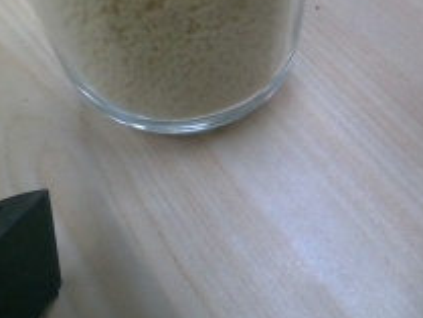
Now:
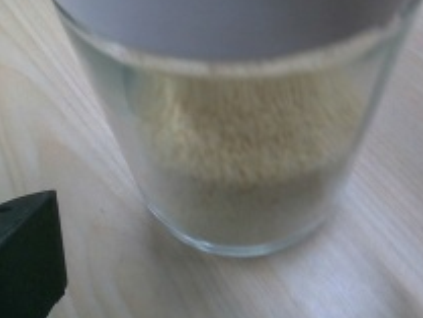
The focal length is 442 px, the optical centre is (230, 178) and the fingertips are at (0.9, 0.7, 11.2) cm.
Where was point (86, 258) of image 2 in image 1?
[4, 148]
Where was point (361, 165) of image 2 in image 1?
[316, 51]
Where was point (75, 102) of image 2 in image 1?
out of view
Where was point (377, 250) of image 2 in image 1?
[336, 140]
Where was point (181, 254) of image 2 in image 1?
[110, 140]
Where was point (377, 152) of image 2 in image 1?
[336, 41]
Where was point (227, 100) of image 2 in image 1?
out of view
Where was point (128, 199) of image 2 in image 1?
[56, 87]
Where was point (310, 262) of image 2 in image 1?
[255, 147]
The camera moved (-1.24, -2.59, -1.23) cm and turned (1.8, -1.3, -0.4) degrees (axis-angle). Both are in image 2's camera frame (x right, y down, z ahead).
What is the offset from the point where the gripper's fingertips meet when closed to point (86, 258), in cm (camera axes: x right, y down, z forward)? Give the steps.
Same point in image 1: (4, 148)
Lens distortion: small
Without the rotation = (4, 148) rotated by (-1.8, 1.3, 0.4) degrees = (17, 161)
Shift in y = 161 - 258 = -97 px
Pixels from centre = 161 - 178 = -17 px
Depth = (focal length × move down - pixels from centre × move ahead) / shift = (442 × (-2.59) - (-17) × (-1.23)) / (-97) = (-1144.78 - 20.91) / (-97) = -1165.69 / (-97) = 12.0 cm
Right of the camera = (x - centre x) × depth / focal length = (86 - 230) × 12.0 / 442 = -3.9 cm
Down from the camera = (y - centre y) × depth / focal length = (258 - 178) × 12.0 / 442 = 2.2 cm
Offset = (right, down, depth) - fingertips = (-3.9, 2.2, 12.0) - (0.9, 0.7, 11.2) = (-4.8, 1.5, 0.8) cm
Between the fingers? maybe
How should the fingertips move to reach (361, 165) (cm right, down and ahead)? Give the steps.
Same point in image 1: (316, 51)
Lens distortion: small
Without the rotation = (316, 51) rotated by (-1.8, 1.3, 0.4) degrees = (327, 66)
Shift in y = 66 - 165 = -99 px
Pixels from centre = 66 - 178 = -112 px
Depth = (focal length × move down - pixels from centre × move ahead) / shift = (442 × (-2.59) - (-112) × (-1.23)) / (-99) = (-1144.78 - 137.76) / (-99) = -1282.54 / (-99) = 13.0 cm
Right of the camera = (x - centre x) × depth / focal length = (361 - 230) × 13.0 / 442 = 3.9 cm
Down from the camera = (y - centre y) × depth / focal length = (165 - 178) × 13.0 / 442 = -0.4 cm
Offset = (right, down, depth) - fingertips = (3.9, -0.4, 13.0) - (0.9, 0.7, 11.2) = (3.0, -1.1, 1.8) cm
Between the fingers? no
